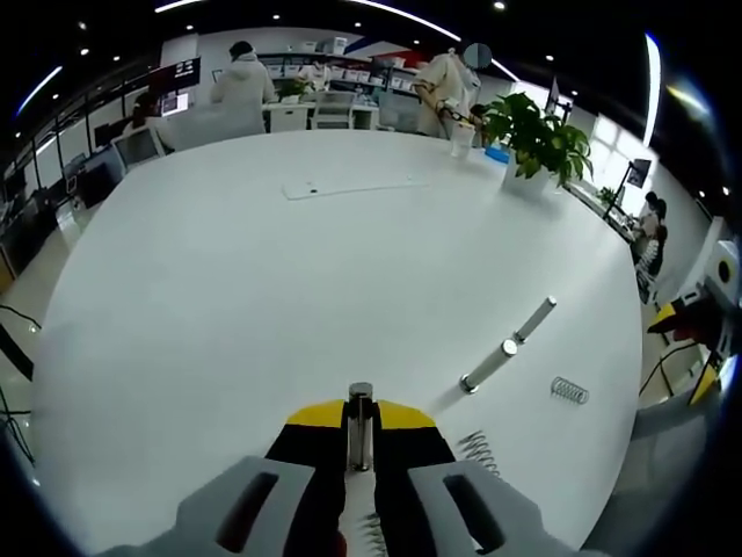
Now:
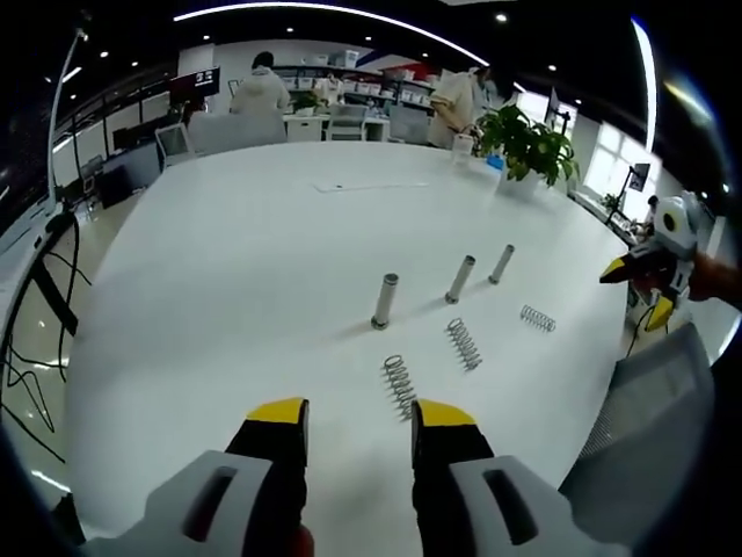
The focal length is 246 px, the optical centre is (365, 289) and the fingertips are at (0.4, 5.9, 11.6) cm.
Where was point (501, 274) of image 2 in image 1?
[531, 332]
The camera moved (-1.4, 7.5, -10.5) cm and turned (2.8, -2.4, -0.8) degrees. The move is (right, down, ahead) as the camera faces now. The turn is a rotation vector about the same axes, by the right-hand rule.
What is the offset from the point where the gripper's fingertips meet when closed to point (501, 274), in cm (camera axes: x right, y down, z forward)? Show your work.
Same point in image 1: (531, 332)
Lens distortion: too large to triangulate
Depth ≈ 29.7 cm
Right of the camera ≈ 18.5 cm
Down from the camera ≈ -2.1 cm
From the fingertips = (right, down, depth) − fingertips = (18.5, -2.1, 29.7) − (0.4, 5.9, 11.6) = (18.1, -8.0, 18.1) cm
Is that point where the fingertips would close? no
